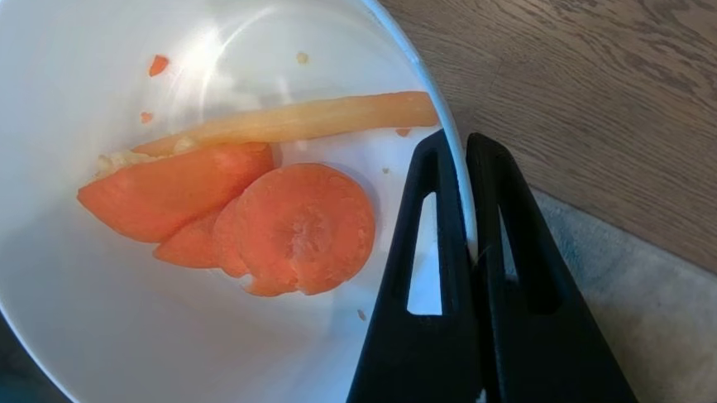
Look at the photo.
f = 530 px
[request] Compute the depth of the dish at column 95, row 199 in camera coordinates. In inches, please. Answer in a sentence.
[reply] In camera coordinates, the dish at column 95, row 199 has a depth of 5.6 inches.
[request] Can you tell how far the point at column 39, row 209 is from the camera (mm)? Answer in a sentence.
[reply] Measured from the camera, the point at column 39, row 209 is 143 millimeters away.
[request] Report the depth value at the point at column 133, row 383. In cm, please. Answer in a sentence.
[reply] The z-distance from the camera to the point at column 133, row 383 is 14.3 centimeters.
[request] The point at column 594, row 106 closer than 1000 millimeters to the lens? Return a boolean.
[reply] true
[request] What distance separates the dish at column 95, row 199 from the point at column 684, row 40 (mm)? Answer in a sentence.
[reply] The estimated distance from the point at column 684, row 40 to the dish at column 95, row 199 is 709 millimeters.
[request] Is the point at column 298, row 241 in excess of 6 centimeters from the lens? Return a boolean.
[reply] true
